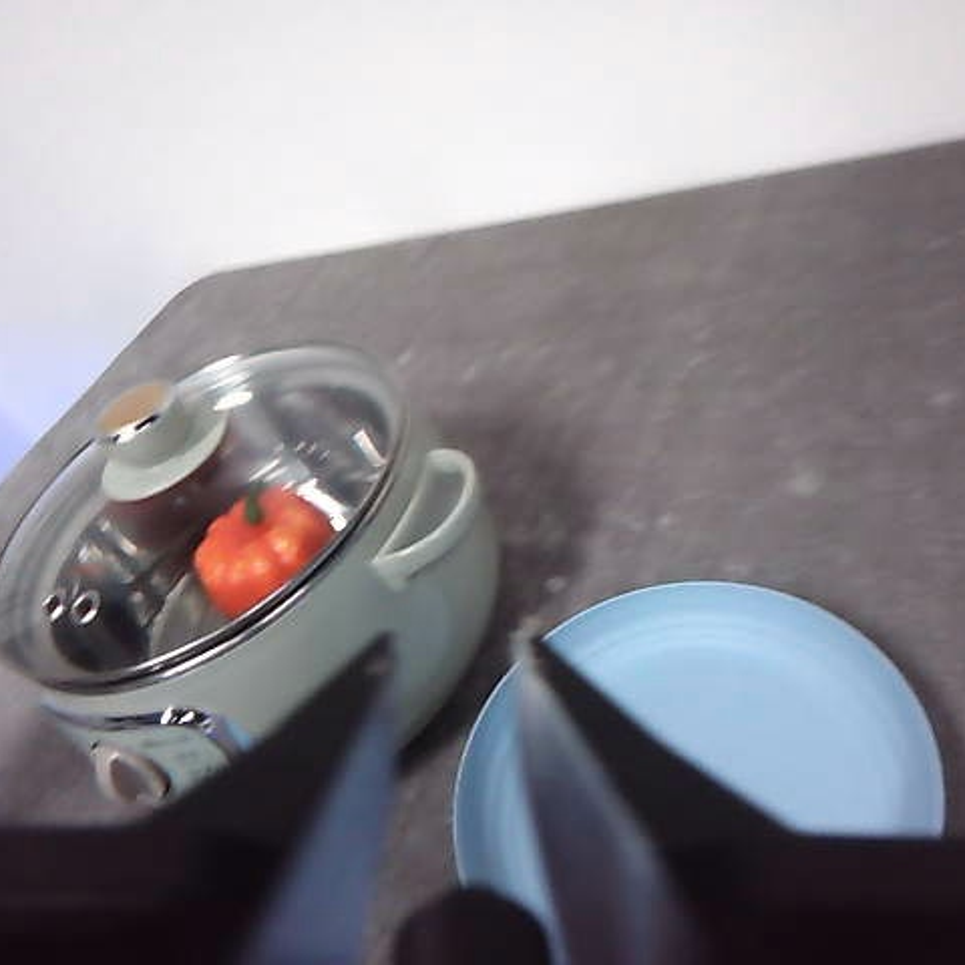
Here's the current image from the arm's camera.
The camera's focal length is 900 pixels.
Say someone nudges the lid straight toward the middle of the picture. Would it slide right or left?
right
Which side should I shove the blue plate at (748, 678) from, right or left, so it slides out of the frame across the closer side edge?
left
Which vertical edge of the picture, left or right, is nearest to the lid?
left
